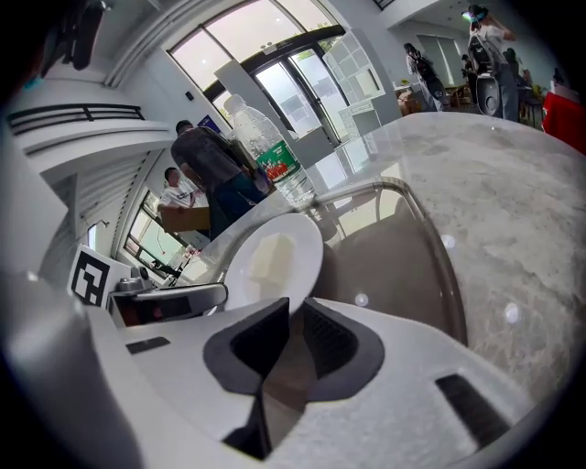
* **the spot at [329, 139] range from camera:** 55.1 inches
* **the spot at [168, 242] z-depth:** 132.9 inches
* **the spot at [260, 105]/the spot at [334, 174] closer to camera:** The spot at [334, 174]
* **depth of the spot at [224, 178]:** 43.5 inches
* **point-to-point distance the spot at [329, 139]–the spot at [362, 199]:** 62.7 inches
